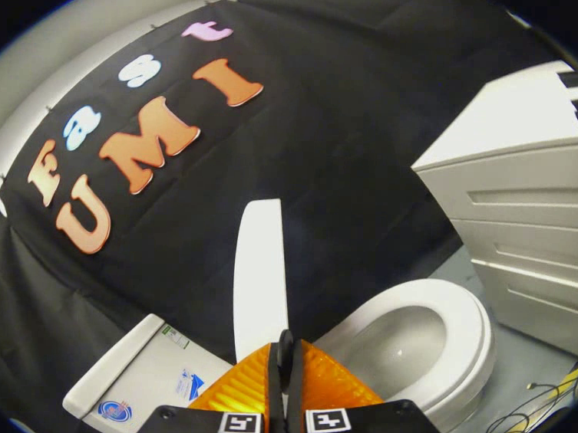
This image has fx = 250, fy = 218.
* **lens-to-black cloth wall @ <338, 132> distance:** 0.89 m
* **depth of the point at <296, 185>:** 0.89 m
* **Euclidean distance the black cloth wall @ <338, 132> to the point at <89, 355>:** 1.55 m
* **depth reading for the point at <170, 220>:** 0.87 m
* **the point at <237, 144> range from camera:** 0.86 m
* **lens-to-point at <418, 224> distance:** 0.98 m
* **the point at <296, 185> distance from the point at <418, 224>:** 0.56 m
